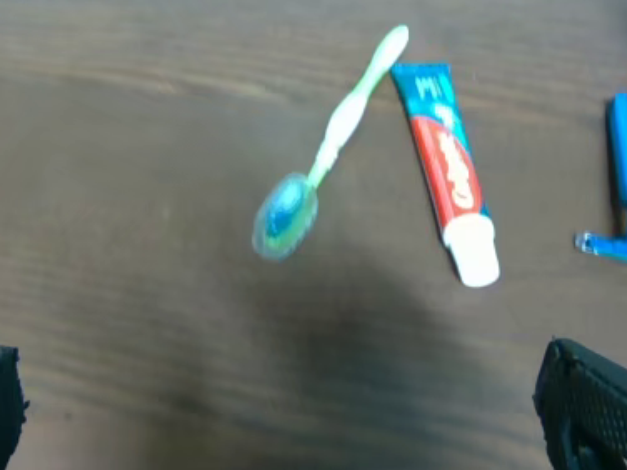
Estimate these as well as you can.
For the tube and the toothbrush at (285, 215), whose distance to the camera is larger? That would be the tube.
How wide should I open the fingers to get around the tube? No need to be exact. 1 inch
